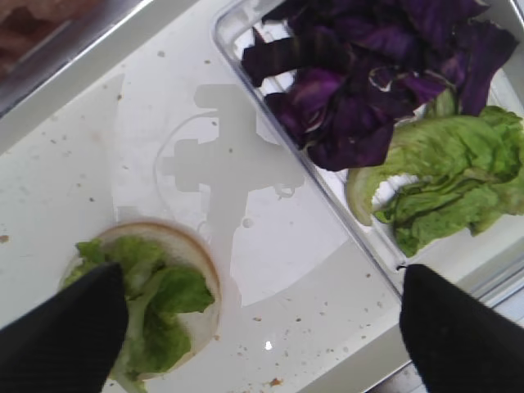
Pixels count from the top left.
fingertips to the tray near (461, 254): 188 mm.
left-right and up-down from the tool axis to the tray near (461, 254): 127 mm right and 62 mm down.
